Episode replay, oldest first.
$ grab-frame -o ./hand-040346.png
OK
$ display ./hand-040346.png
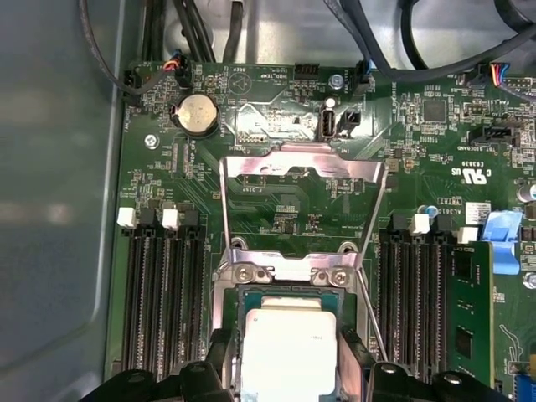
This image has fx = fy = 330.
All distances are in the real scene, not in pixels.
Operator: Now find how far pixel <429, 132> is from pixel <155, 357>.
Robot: It's about 7 inches.
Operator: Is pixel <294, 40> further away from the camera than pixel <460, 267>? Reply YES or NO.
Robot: YES
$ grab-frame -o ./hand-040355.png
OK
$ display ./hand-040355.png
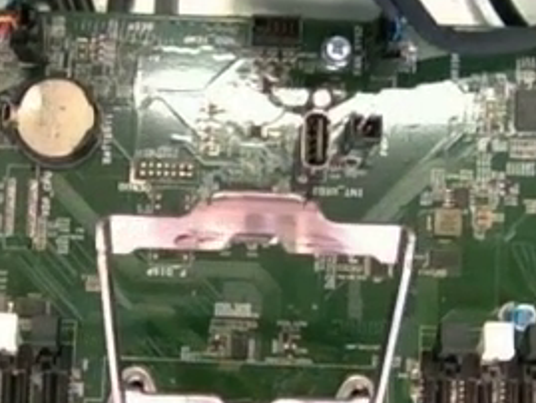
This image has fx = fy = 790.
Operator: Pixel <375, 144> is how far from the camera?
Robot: It's roughly 8 inches from the lens.
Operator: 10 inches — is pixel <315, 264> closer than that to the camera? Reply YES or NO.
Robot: YES
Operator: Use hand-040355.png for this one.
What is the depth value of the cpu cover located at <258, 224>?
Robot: Looks like 6 inches.
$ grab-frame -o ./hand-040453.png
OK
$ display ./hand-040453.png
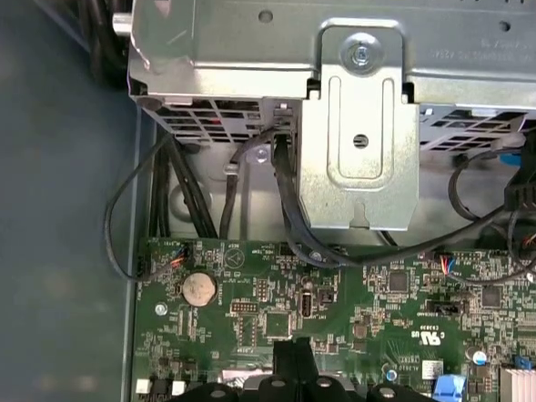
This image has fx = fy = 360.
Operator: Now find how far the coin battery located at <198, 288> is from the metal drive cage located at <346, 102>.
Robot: It comes to 5 inches.
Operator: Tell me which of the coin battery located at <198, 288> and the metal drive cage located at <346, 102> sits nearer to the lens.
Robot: The nearer one is the metal drive cage.
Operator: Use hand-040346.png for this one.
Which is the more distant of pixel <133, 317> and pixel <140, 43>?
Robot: Pixel <140, 43> lies farther out.
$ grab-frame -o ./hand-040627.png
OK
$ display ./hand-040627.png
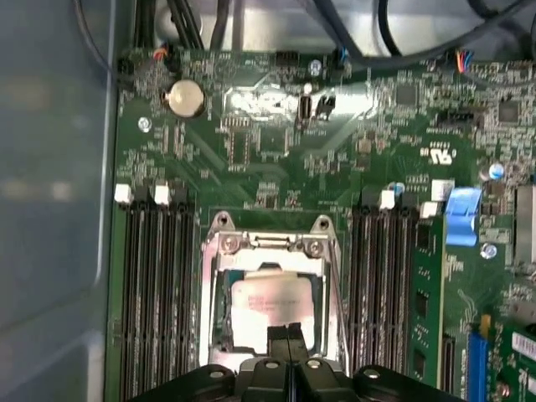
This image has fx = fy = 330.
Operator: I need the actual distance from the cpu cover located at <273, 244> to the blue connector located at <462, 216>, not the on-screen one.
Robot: approx 4 inches
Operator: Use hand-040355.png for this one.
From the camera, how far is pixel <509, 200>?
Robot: 8 inches from the camera.
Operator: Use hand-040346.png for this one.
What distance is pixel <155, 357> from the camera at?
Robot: Estimated at 6 inches.
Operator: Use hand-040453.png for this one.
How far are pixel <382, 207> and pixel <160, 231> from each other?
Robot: Somewhere around 6 inches.
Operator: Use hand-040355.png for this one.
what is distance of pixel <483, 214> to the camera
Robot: Estimated at 8 inches.
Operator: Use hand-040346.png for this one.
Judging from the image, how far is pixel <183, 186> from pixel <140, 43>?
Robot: roughly 4 inches
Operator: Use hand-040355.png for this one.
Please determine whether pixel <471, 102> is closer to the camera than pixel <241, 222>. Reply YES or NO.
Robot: NO
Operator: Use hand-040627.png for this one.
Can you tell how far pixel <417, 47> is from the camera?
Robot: 8 inches or so.
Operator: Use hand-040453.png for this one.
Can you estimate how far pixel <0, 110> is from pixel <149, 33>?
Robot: ~2 inches
